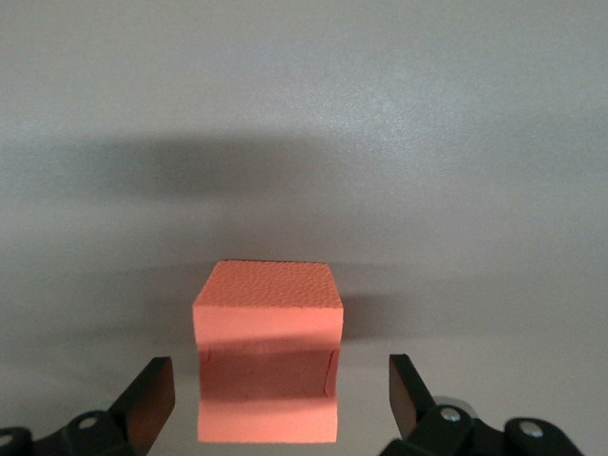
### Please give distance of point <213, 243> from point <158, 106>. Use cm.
It's about 7.1cm.

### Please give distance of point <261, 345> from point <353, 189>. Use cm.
It's about 8.7cm.

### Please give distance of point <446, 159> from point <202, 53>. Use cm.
It's about 12.8cm.

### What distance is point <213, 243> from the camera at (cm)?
Roughly 18.9cm.

